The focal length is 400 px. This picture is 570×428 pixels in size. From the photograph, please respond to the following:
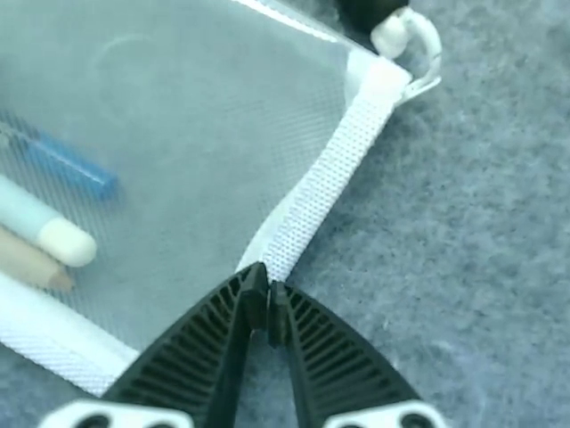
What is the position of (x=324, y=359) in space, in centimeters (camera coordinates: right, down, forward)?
(0.7, 3.3, 9.1)

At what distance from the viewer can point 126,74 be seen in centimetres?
13.9

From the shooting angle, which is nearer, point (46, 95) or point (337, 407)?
point (337, 407)

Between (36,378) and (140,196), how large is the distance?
0.075 meters

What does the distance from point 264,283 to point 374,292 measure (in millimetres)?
43

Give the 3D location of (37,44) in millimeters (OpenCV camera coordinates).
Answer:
(-90, -59, 140)

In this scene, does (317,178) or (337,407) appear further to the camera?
(317,178)

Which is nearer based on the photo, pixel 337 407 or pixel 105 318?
pixel 337 407

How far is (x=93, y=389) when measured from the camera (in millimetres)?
129

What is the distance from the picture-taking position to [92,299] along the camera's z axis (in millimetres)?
137

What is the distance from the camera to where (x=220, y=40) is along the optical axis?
138 millimetres

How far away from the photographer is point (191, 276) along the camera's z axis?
135 millimetres

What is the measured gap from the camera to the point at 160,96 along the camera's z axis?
5.42 inches

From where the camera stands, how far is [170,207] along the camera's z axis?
0.448ft

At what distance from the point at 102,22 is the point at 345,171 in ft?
0.324

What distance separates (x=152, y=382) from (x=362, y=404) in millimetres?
43

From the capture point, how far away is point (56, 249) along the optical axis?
135 mm

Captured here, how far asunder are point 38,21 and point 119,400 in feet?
0.435

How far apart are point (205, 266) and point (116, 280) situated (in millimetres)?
31

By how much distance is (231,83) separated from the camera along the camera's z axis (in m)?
0.137

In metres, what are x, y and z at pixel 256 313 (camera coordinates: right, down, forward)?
(-0.011, 0.028, 0.115)
